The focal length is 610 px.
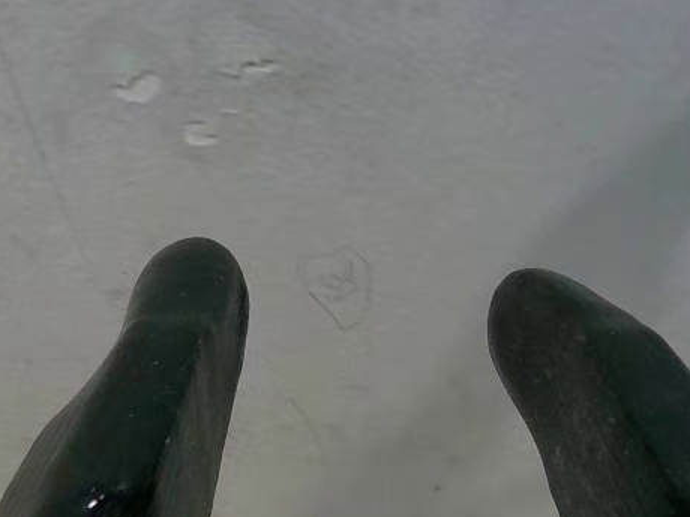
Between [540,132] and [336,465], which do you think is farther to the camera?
[336,465]

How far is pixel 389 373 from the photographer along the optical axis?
0.943ft

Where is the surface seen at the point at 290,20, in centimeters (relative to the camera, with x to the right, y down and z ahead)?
(-1.8, -7.8, 19.9)

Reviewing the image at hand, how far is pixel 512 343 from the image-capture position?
101 mm

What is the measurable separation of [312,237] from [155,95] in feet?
0.263

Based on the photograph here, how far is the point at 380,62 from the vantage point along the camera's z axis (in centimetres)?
20.6

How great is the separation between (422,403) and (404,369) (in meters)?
0.025

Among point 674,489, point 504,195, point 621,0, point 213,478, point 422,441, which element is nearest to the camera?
point 674,489

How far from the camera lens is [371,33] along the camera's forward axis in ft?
0.660

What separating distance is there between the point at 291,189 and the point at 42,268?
4.58 inches

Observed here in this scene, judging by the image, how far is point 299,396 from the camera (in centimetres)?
29.8

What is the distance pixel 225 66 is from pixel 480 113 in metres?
0.090

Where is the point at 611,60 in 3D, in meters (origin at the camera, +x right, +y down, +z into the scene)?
(0.089, -0.066, 0.204)

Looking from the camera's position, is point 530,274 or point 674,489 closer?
point 674,489

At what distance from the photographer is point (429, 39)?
0.201m

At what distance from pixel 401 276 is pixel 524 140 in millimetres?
74

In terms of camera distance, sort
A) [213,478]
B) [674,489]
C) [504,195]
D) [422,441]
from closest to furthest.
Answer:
[674,489] → [213,478] → [504,195] → [422,441]

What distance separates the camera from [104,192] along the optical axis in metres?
0.237

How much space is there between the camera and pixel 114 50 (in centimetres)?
20.6

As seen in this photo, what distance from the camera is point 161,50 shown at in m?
0.206

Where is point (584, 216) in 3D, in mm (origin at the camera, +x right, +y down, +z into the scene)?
(93, -16, 238)

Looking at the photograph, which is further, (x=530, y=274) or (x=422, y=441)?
(x=422, y=441)

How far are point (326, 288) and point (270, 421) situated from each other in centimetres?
9.0
